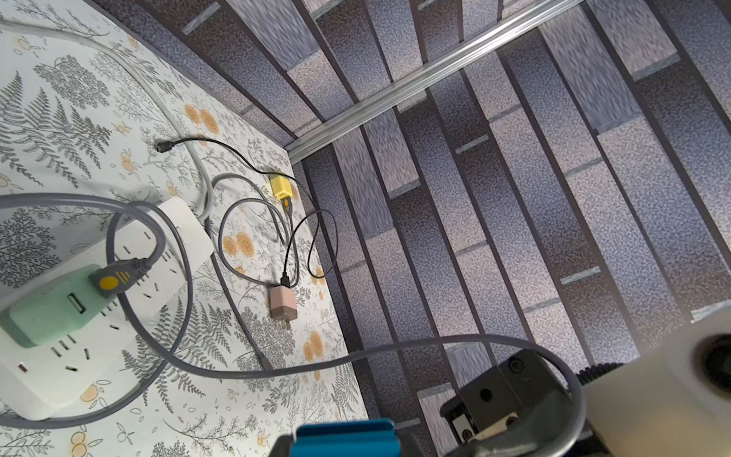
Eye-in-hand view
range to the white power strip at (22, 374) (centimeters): 18.3
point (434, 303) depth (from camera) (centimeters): 76.6
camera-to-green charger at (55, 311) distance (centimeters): 17.7
